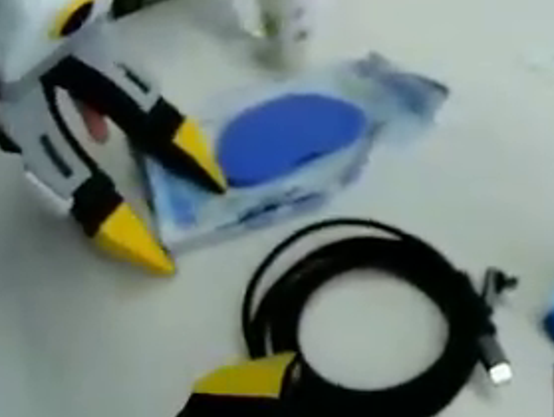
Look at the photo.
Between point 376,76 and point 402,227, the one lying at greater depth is point 376,76.
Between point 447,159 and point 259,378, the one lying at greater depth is point 447,159.
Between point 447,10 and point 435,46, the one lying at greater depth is point 447,10.
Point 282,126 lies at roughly 11.6 inches from the camera.
